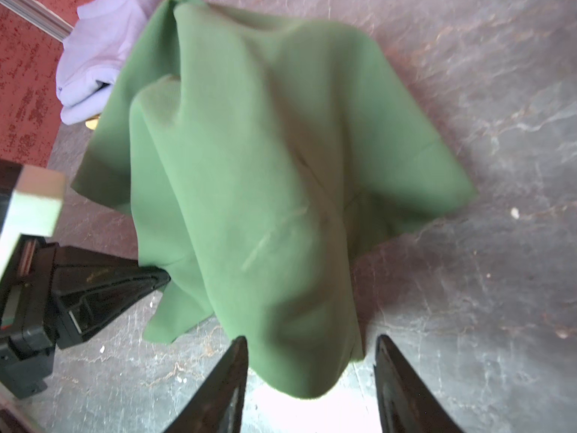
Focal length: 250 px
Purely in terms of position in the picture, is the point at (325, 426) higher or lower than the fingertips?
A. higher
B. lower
B.
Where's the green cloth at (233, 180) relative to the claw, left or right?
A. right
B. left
B.
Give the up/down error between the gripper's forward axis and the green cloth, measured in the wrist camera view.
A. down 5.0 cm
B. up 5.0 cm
B.
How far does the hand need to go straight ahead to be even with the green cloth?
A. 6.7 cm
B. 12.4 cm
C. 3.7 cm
C.
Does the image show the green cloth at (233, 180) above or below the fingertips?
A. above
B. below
A.
